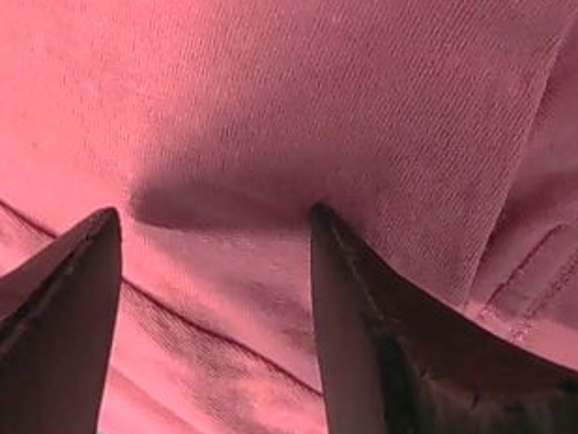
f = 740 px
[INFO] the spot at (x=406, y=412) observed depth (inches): 2.7
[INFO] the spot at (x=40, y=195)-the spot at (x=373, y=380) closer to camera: spot at (x=373, y=380)
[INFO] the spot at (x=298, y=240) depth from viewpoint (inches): 6.0
